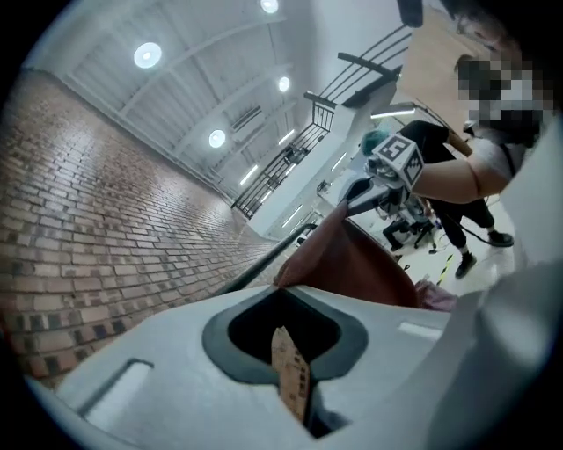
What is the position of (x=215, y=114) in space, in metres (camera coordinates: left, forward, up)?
(2.046, 3.192, 3.361)

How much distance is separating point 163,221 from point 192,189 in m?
1.89

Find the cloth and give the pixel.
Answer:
[352,259]

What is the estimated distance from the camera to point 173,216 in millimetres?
1127

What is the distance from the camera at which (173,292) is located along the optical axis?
21.25 inches

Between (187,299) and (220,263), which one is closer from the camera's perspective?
(187,299)

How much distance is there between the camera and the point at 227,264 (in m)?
1.24

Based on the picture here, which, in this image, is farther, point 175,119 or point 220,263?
point 175,119

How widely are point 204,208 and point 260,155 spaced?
490.5 centimetres

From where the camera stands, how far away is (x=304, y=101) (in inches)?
171.21

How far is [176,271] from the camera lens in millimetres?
671

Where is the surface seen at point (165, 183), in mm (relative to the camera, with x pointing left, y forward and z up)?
(1716, 1570, 589)

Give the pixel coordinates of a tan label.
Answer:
(290, 379)

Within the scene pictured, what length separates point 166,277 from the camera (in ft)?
1.89

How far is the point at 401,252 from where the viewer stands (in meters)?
1.88

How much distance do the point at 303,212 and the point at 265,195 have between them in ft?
5.85

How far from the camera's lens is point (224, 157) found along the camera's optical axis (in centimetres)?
475.6

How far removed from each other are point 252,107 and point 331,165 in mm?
3634

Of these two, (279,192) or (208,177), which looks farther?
(208,177)
